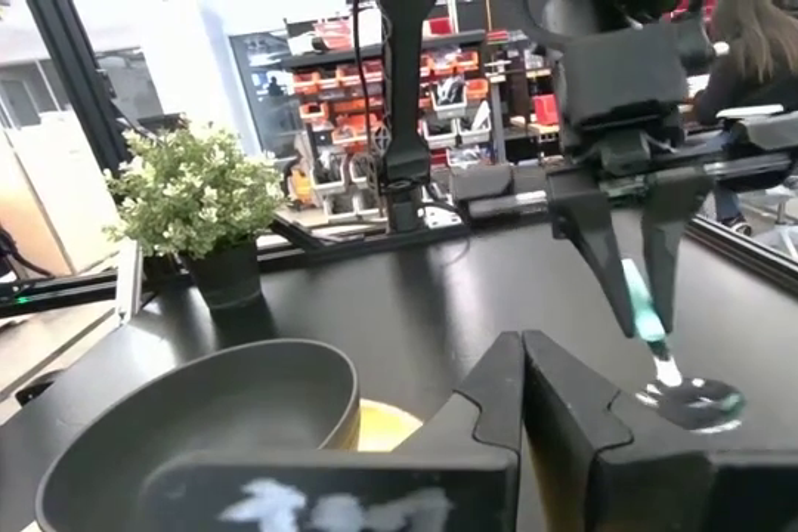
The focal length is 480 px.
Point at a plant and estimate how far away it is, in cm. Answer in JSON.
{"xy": [198, 192], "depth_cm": 47.9}
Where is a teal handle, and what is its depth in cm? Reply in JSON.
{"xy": [649, 325], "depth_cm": 23.3}
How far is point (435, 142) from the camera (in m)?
2.03
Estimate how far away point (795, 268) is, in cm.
44.8
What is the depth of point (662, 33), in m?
0.20
